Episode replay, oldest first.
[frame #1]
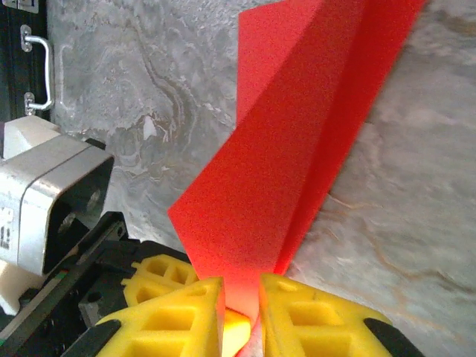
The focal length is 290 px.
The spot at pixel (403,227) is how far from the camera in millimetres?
The spot at pixel (403,227) is at a depth of 96 millimetres.
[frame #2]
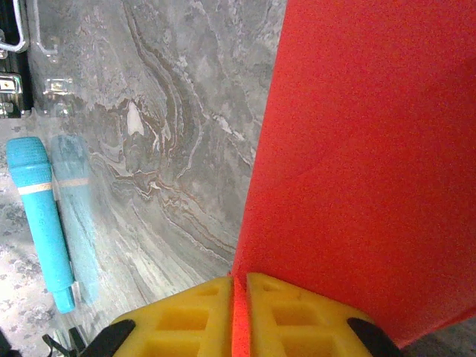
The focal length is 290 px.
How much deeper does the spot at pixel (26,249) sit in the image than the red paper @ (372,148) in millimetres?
The additional distance from the camera to the spot at pixel (26,249), beyond the red paper @ (372,148), is 538 millimetres.
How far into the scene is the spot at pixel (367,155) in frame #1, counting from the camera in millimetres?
The distance between the lens and the spot at pixel (367,155) in frame #1 is 102 millimetres.
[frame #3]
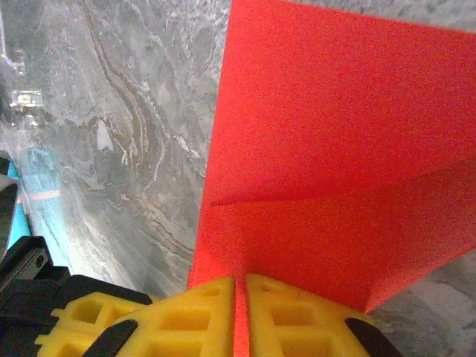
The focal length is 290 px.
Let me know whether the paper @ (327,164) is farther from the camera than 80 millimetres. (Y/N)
N
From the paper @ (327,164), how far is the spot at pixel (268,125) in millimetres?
Going straight from the paper @ (327,164) to the spot at pixel (268,125) covers 19 millimetres.
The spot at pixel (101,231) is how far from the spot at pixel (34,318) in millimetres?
distance from the spot at pixel (34,318) to the spot at pixel (101,231) is roughly 88 millimetres
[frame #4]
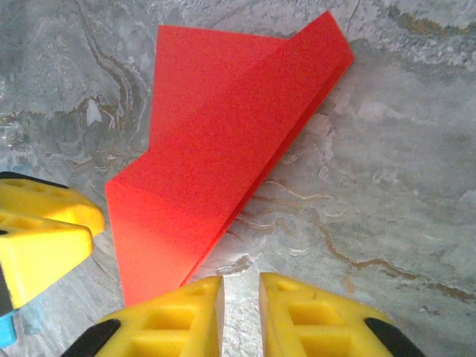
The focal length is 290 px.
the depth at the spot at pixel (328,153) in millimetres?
The spot at pixel (328,153) is at a depth of 102 millimetres.
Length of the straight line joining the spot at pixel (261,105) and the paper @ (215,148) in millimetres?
As the crow flies, the spot at pixel (261,105) to the paper @ (215,148) is 23 millimetres.
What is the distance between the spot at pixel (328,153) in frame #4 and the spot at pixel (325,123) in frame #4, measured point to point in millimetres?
From the spot at pixel (328,153) in frame #4 to the spot at pixel (325,123) in frame #4 it is 10 millimetres.
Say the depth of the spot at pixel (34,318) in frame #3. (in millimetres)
The depth of the spot at pixel (34,318) in frame #3 is 110 millimetres.
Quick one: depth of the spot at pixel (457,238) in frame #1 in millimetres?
The camera is separated from the spot at pixel (457,238) in frame #1 by 85 millimetres.
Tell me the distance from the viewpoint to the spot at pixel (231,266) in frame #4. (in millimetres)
The spot at pixel (231,266) in frame #4 lies at roughly 136 millimetres from the camera.
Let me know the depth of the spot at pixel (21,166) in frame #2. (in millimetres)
Looking through the camera, the spot at pixel (21,166) in frame #2 is about 352 millimetres away.
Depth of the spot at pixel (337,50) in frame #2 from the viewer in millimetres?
Measured from the camera, the spot at pixel (337,50) in frame #2 is 61 millimetres away.
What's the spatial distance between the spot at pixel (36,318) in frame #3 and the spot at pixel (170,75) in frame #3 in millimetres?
The 3D distance between the spot at pixel (36,318) in frame #3 and the spot at pixel (170,75) in frame #3 comes to 106 millimetres.
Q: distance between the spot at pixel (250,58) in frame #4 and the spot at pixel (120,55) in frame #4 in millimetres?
A string stretched from the spot at pixel (250,58) in frame #4 to the spot at pixel (120,55) in frame #4 would measure 103 millimetres.
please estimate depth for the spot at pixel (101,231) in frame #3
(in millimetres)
In camera coordinates, the spot at pixel (101,231) in frame #3 has a depth of 194 millimetres.
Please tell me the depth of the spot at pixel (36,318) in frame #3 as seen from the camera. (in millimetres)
The depth of the spot at pixel (36,318) in frame #3 is 110 millimetres.
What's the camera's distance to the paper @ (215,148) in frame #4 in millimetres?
By my estimate, the paper @ (215,148) in frame #4 is 108 millimetres from the camera.
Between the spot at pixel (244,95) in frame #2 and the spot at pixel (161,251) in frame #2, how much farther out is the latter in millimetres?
With the spot at pixel (244,95) in frame #2 set to zero depth, the spot at pixel (161,251) in frame #2 sits at 66 millimetres.
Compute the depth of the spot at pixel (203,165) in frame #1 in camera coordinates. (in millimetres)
The estimated depth of the spot at pixel (203,165) in frame #1 from the camera is 175 millimetres.
